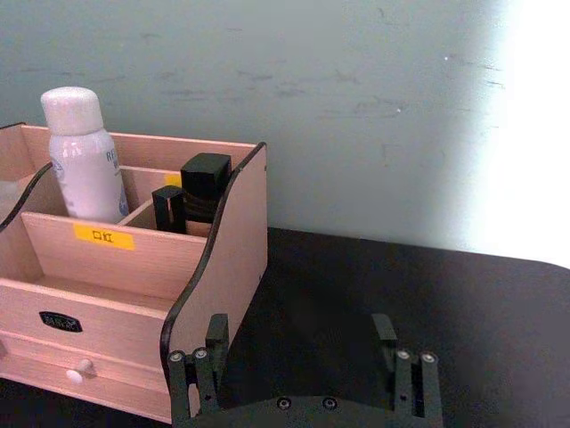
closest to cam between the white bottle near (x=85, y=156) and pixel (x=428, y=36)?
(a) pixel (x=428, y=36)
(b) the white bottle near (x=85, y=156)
(b) the white bottle near (x=85, y=156)

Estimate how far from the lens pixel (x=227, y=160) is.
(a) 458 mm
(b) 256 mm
(b) 256 mm

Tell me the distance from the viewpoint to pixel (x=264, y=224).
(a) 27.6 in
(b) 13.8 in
(b) 13.8 in

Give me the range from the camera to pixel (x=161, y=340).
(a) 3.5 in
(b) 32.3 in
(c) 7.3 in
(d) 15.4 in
(c) 7.3 in

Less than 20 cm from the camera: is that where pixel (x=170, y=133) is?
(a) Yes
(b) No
(b) No

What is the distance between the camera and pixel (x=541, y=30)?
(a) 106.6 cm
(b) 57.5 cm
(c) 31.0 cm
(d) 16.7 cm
(c) 31.0 cm

